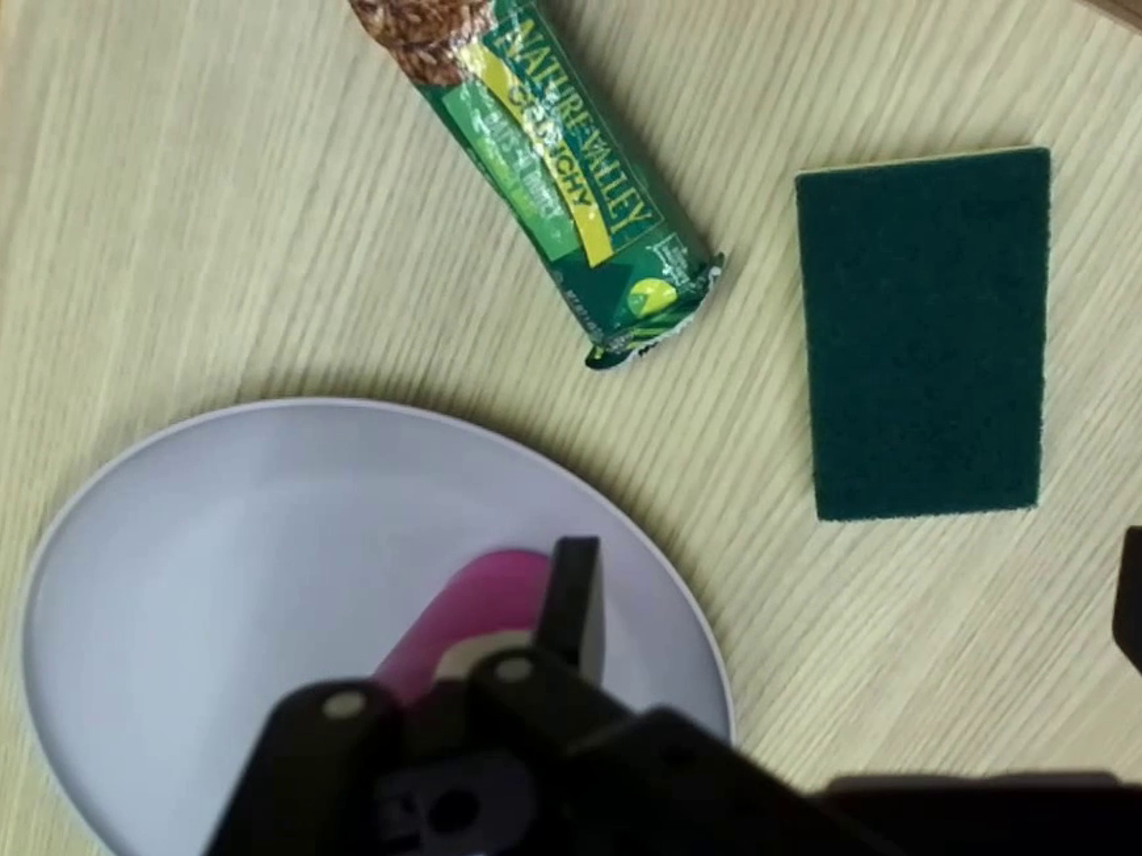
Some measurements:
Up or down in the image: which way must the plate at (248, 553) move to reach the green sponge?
up
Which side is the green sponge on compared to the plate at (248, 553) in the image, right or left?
right
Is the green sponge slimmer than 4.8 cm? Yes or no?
no
